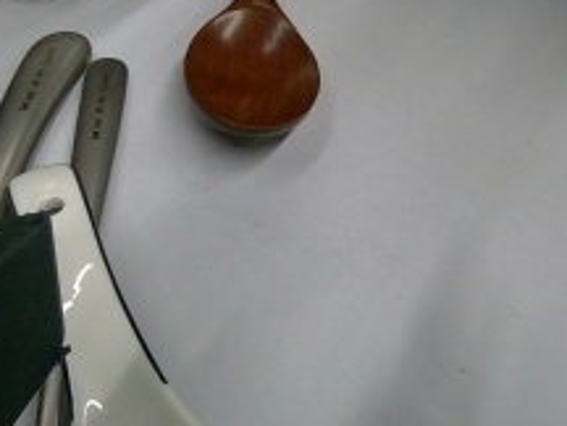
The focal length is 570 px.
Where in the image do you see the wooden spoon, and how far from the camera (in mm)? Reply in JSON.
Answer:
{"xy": [250, 64], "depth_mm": 172}

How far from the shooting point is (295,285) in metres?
0.15

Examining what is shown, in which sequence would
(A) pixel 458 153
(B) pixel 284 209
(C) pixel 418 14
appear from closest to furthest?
(B) pixel 284 209 < (A) pixel 458 153 < (C) pixel 418 14

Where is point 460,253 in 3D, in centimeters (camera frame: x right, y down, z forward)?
(4.9, 1.1, 15.9)

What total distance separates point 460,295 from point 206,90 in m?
0.09

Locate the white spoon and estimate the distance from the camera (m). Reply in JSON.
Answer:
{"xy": [111, 377], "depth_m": 0.113}

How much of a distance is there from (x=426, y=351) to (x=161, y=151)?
0.303 ft

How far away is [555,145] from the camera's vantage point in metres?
0.19

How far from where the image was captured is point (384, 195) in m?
0.17

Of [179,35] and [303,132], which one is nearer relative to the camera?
[303,132]

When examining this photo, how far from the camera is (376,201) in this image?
167 millimetres

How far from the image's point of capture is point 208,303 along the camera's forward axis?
5.56 inches

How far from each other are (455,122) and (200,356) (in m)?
0.12

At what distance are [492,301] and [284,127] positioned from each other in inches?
2.89

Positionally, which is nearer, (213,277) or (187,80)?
(213,277)

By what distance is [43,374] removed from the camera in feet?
0.26

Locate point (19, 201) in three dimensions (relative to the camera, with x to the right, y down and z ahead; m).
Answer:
(-0.063, -0.003, 0.136)

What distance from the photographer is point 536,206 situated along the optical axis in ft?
0.57

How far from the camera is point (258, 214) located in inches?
6.27
